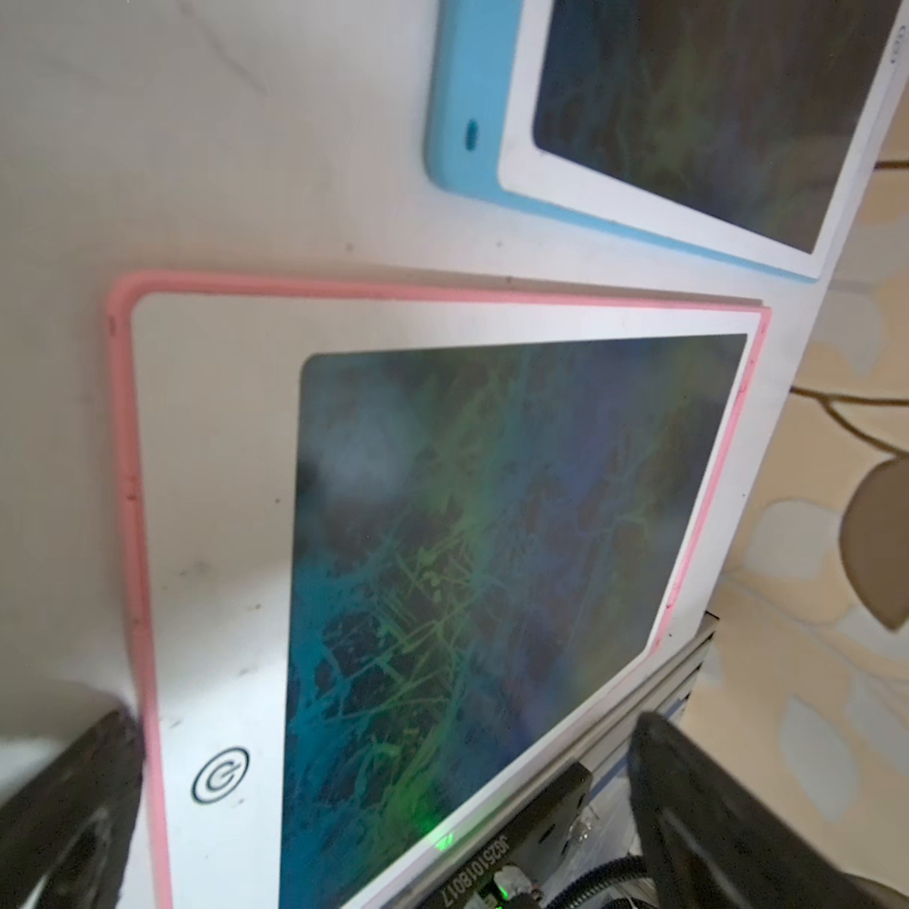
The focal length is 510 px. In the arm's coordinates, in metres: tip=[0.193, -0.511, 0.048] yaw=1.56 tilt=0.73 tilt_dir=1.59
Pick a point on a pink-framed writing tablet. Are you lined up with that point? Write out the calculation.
Pink-framed writing tablet: at (486, 550)
Where the gripper would land if lowered vertically: (304, 653)
Gap right in the picture ≈ 0.059 m
Gap up in the picture ≈ 0.000 m
Picture right, in the arm's axes = (cos(yaw), sin(yaw)) = (cos(1.56), sin(1.56)) = (0.011, 1.000)
Picture up, in the arm's axes = (-sin(yaw), cos(yaw)) = (-1.000, 0.011)
Move = gap right · picture right + gap up · picture up = 0.059 · (0.011, 1.000) + 0.000 · (-1.000, 0.011) = (0.001, 0.059) m
Goal = tip + move = (0.193, -0.511) + (0.001, 0.059) = (0.194, -0.452) m
Length of the move = √(0.001² + 0.059²) = 0.059 m
Lined up (within 0.02 m)? 0.059 ≥ 0.02, so no
